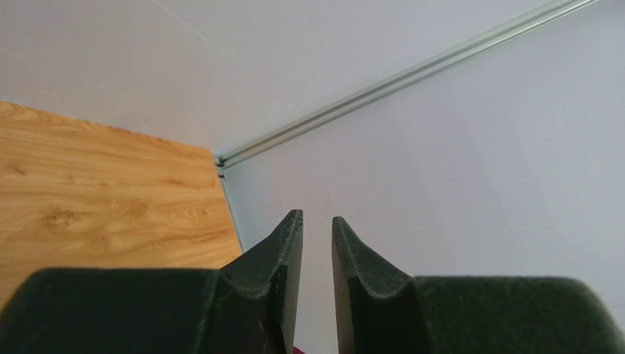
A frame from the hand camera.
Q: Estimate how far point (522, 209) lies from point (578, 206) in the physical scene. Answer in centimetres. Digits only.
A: 9.5
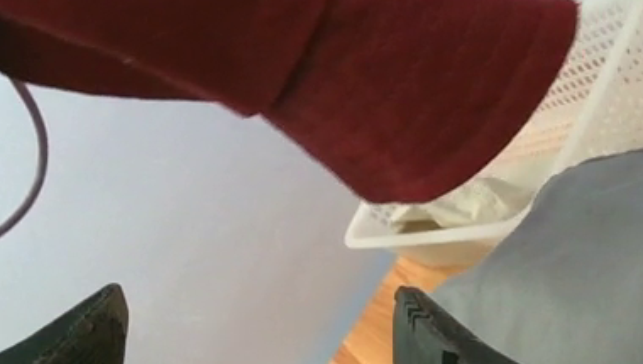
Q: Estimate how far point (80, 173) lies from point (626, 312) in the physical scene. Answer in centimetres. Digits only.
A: 79.1
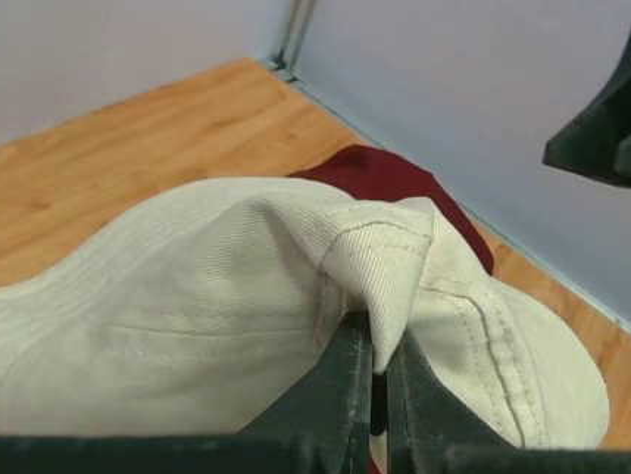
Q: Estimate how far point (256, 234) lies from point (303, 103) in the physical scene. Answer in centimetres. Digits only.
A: 76.2
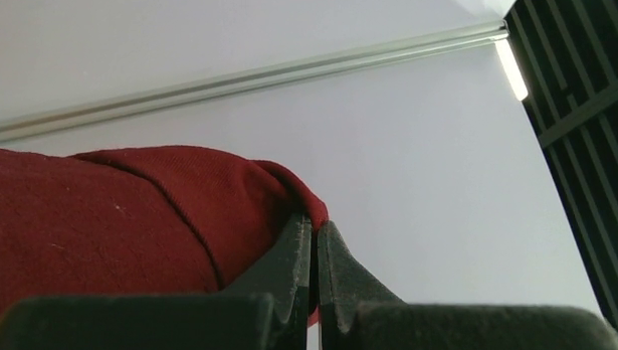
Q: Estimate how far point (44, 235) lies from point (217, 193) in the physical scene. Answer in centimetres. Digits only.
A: 5.6
